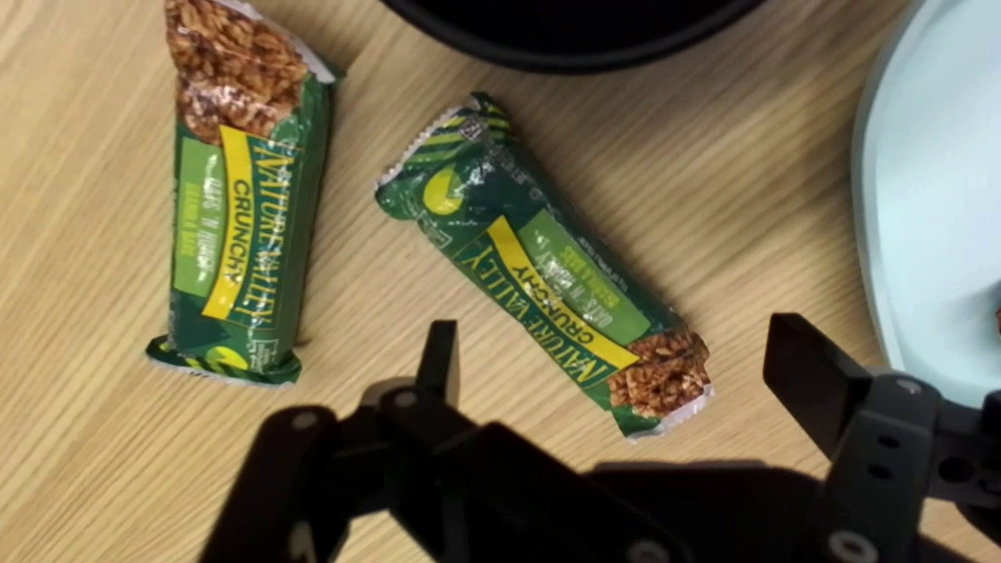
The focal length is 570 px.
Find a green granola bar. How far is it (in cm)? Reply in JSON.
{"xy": [540, 274], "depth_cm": 18.3}
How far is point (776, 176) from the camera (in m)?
0.189
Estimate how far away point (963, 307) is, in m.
0.201
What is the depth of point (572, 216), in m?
0.184
